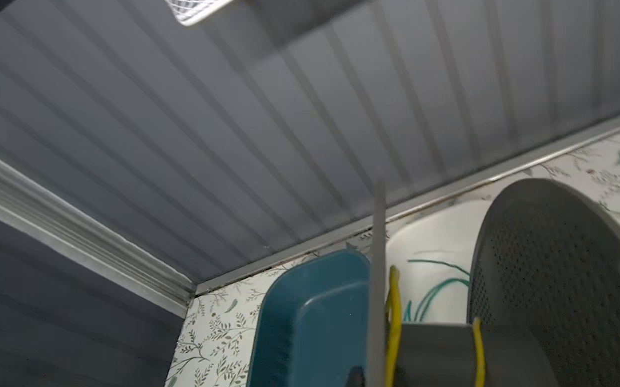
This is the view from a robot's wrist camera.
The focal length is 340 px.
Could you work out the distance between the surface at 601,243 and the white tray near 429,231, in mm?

319 mm

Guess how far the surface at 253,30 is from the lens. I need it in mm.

387 mm

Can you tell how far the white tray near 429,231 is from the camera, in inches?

15.4 in

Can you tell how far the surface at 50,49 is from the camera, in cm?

42.6 cm

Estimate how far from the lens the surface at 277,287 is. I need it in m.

0.474 m

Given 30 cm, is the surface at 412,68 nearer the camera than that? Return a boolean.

false

